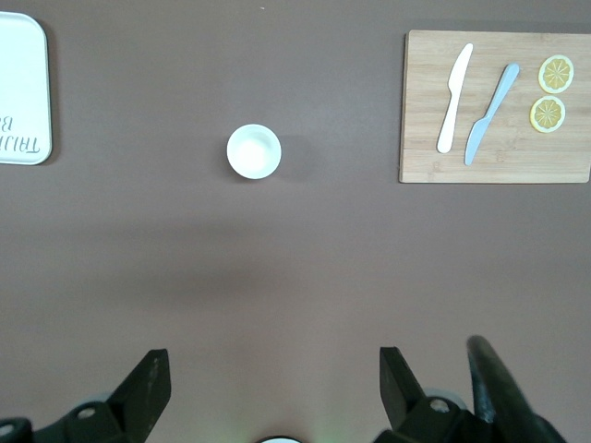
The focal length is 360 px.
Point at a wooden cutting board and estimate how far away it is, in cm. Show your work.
Location: (517, 134)
Edges: (495, 182), (496, 32)
Span in the image = sqrt((496 - 495)^2 + (182 - 32)^2) = 150 px
True span ≈ 23.8 cm
Depth = focal length * true span / span in the image = 360 * 23.8 / 150 = 57.1 cm
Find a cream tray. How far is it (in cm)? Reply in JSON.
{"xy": [18, 88], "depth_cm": 54.7}
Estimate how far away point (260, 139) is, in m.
0.525
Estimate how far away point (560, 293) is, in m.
0.653
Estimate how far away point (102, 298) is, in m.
0.609
